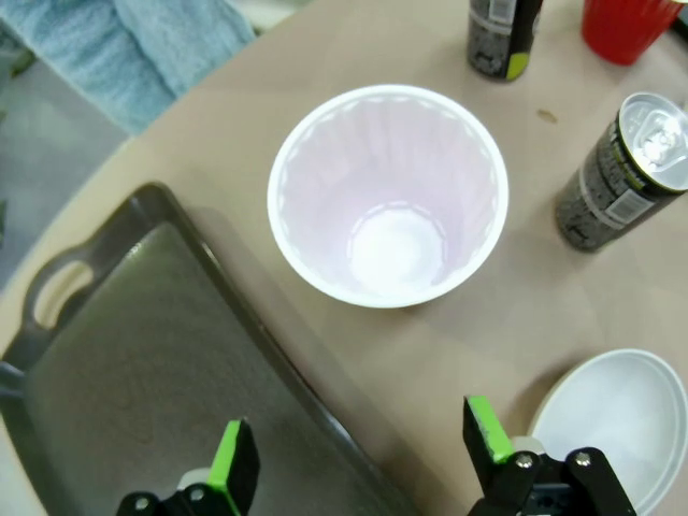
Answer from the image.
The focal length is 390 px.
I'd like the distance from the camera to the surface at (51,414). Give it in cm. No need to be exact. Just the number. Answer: 24
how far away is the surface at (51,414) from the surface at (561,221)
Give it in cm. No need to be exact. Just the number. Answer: 41
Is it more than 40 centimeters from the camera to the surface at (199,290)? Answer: no
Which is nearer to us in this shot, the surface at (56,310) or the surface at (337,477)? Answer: surface at (337,477)
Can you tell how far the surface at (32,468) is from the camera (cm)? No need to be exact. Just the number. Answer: 23
